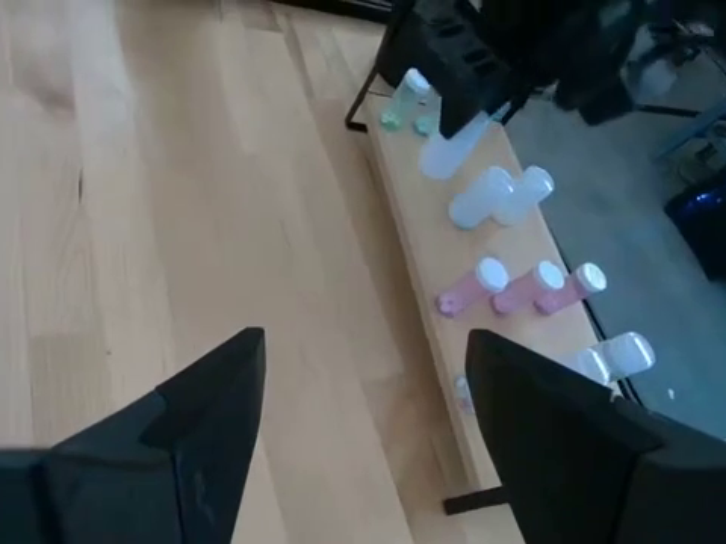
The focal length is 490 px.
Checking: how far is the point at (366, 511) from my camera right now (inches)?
14.2 in from the camera.
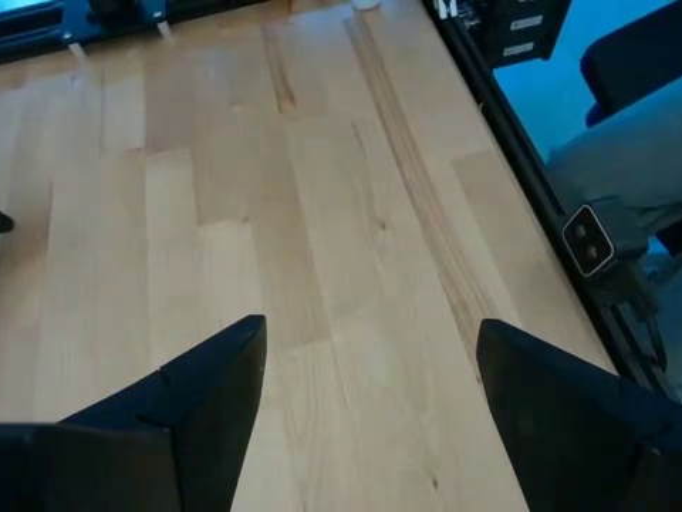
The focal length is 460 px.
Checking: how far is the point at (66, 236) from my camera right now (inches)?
16.5 in from the camera.
